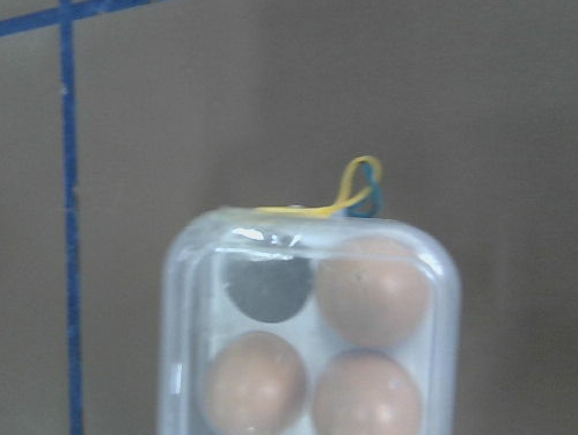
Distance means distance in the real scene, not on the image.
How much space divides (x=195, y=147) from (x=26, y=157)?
0.121 m

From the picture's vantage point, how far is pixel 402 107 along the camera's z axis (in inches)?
9.60

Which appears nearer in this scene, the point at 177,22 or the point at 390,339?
the point at 390,339

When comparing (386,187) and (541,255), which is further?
(386,187)

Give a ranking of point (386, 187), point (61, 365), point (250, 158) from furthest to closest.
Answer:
point (61, 365), point (250, 158), point (386, 187)

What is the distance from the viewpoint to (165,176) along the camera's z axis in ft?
0.944

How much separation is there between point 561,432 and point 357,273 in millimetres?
106

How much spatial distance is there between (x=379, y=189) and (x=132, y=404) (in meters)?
0.183

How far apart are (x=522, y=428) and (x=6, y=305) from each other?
0.976 feet

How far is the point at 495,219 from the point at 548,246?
0.075 feet

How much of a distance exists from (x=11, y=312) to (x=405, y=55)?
278 mm

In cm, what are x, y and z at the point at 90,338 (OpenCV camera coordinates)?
(-11.6, 7.1, 30.7)

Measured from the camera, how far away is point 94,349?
0.307 metres

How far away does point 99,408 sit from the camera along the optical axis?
0.306m

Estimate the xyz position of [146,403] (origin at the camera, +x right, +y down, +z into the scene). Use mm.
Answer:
(-80, 104, 294)

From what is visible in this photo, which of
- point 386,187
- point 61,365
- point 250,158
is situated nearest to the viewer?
point 386,187

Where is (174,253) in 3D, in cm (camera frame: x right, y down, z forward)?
(-6.1, 1.9, 28.1)

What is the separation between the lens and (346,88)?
9.94 inches

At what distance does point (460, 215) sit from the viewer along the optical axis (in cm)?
23.6

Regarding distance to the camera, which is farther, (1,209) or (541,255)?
(1,209)

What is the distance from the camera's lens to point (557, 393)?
0.223 metres

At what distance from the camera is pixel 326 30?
0.256 metres

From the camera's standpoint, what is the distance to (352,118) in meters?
0.252
